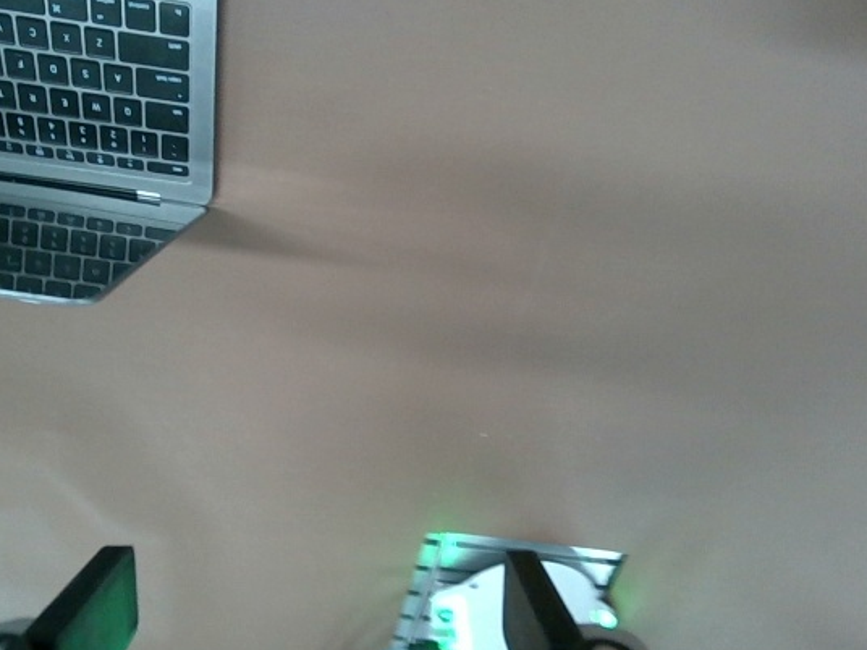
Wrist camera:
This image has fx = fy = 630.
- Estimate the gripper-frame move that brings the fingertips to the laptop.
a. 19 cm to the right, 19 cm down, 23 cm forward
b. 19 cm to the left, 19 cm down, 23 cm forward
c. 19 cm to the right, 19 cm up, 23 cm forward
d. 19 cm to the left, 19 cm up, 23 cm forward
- d
